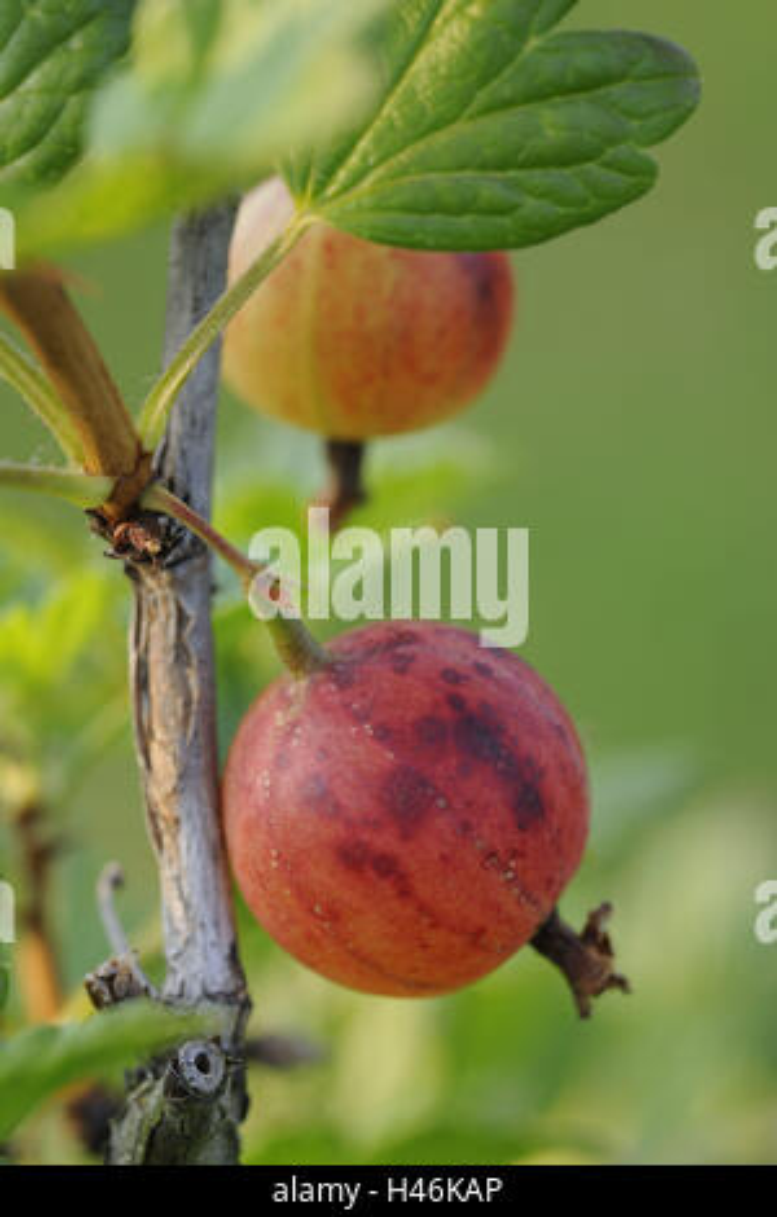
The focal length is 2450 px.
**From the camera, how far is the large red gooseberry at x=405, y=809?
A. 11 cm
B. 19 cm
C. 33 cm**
A. 11 cm

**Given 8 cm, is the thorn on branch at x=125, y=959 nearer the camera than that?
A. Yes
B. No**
B. No

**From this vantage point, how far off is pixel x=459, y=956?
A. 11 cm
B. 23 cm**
A. 11 cm

